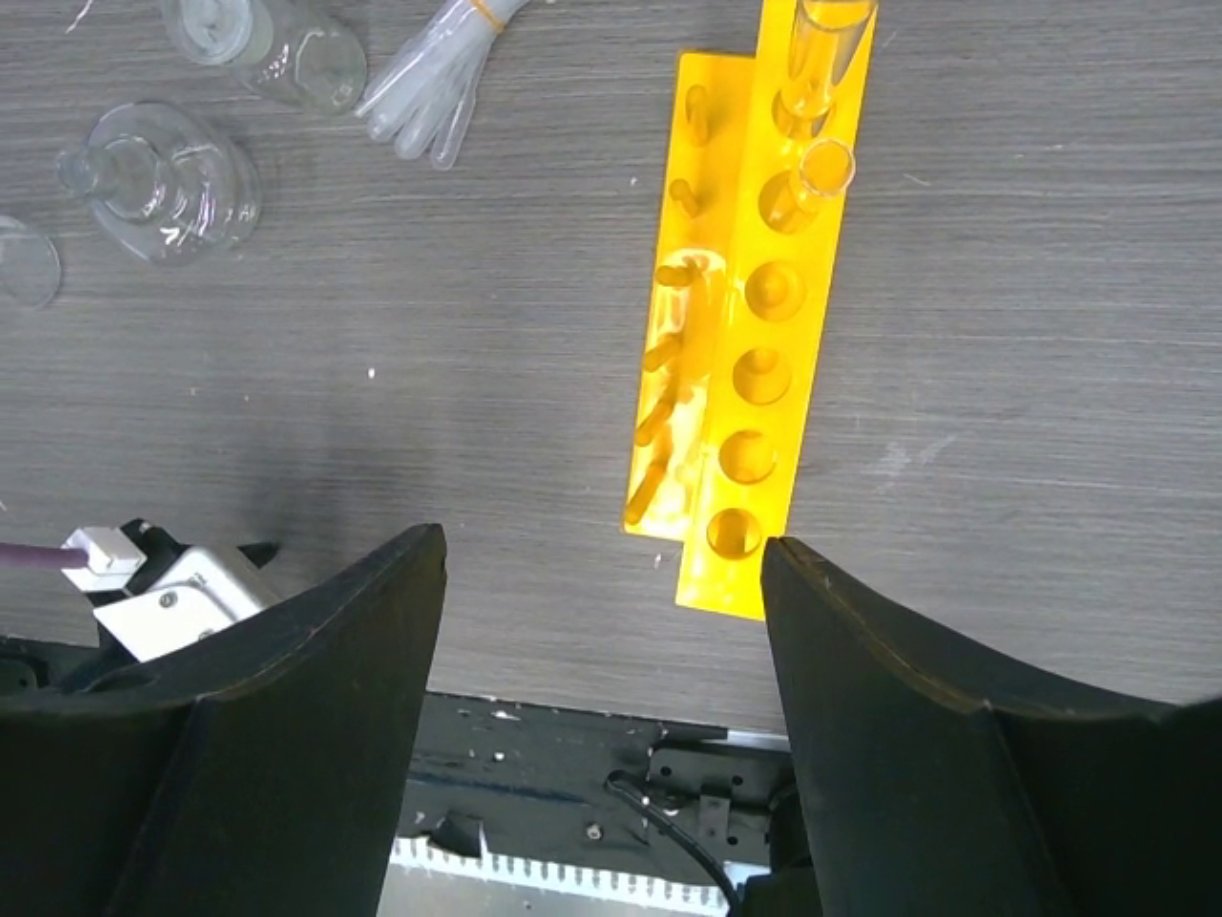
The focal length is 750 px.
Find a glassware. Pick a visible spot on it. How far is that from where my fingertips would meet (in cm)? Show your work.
Where the fingertips would meet: pixel (599, 548), depth ~ 14.9 cm
Glassware: pixel (167, 186), depth ~ 34.4 cm
Ahead = object depth - fingertip depth = 34.4 - 14.9 = 19.5 cm
Right of the fingertips ~ -20.5 cm
Down from the fingertips ~ -14.4 cm
Total distance = sqrt(ahead**2 + right**2 + down**2) = sqrt(19.5**2 + (-20.5)**2 + (-14.4)**2) = 31.7 cm
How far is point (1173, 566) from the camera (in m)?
0.358
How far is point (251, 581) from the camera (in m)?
0.292
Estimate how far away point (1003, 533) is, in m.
0.369
